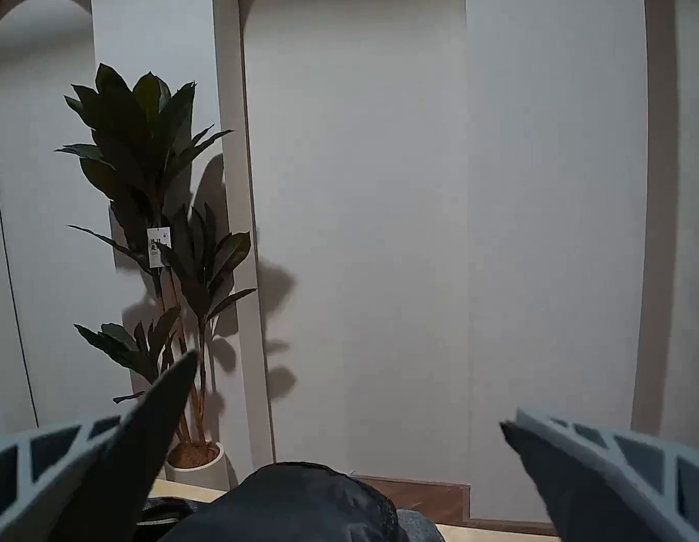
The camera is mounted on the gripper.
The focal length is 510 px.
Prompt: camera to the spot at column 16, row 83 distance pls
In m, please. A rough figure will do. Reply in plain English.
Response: The spot at column 16, row 83 sits about 2.0 m away.

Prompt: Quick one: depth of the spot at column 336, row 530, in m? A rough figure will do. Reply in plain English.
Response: Its depth is about 0.3 m.

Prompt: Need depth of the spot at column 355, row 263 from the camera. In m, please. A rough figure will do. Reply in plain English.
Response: Maybe 1.8 m.

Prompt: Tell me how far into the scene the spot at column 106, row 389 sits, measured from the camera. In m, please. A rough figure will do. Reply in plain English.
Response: It's 2.2 m away.

